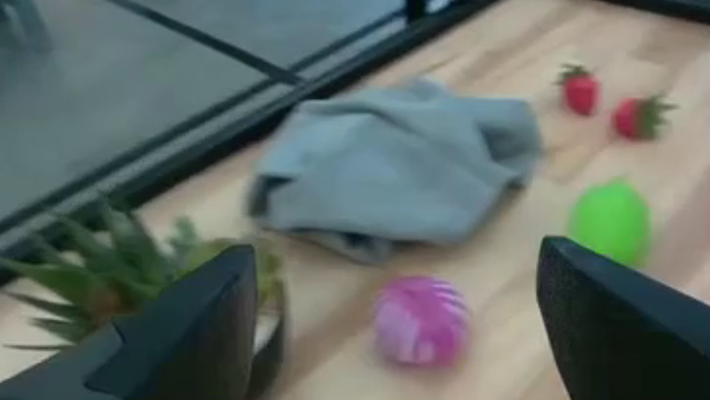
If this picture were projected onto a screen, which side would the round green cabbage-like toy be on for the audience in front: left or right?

Right

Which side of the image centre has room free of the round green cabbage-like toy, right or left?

Left

